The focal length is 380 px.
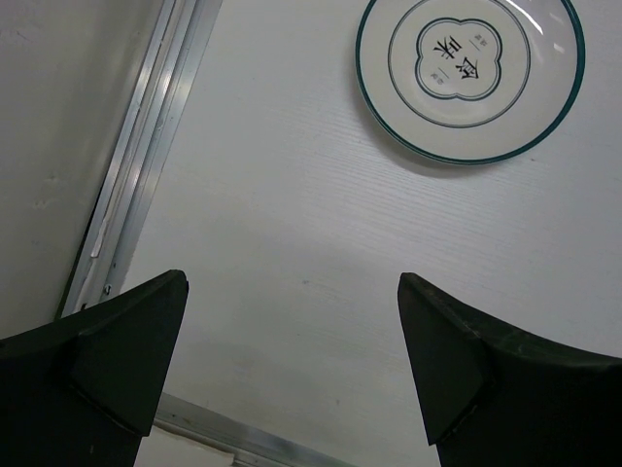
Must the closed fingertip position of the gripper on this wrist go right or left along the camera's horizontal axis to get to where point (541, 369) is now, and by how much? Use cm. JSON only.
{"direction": "right", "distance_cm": 4.2}

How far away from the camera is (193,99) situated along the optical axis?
33.9 centimetres

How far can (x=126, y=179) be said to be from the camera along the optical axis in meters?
0.35

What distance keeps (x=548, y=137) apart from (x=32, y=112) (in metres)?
0.41

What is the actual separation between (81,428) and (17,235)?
29.1cm

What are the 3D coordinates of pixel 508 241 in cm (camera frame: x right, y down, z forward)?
(16.9, 0.4, 31.3)

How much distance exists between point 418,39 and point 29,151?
32.3 centimetres

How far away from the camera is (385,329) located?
317 millimetres

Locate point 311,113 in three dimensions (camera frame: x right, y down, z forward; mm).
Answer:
(7, -107, 329)

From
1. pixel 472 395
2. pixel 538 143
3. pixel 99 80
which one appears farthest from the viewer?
pixel 99 80

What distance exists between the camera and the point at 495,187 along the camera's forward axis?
12.42 inches

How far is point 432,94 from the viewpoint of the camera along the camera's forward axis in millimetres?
311

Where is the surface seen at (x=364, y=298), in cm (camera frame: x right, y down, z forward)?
(5.1, 5.1, 31.9)

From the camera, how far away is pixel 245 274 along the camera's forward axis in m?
0.33

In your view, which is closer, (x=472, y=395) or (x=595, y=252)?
(x=472, y=395)

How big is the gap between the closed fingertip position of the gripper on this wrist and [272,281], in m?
0.18

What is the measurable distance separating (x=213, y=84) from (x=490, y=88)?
0.770ft

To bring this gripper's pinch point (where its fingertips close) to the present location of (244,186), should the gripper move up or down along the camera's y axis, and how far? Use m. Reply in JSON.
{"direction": "up", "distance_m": 0.061}

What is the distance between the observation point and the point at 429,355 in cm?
11.1

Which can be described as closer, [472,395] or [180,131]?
[472,395]

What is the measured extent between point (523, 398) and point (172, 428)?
328 mm

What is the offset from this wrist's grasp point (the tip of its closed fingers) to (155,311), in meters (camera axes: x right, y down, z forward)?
(-0.043, 0.007, -0.027)

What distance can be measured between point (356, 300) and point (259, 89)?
0.20 metres

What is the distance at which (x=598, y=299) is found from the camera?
0.31m

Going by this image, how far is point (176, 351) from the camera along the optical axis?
0.33 metres

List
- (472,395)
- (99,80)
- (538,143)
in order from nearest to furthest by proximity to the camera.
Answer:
(472,395)
(538,143)
(99,80)
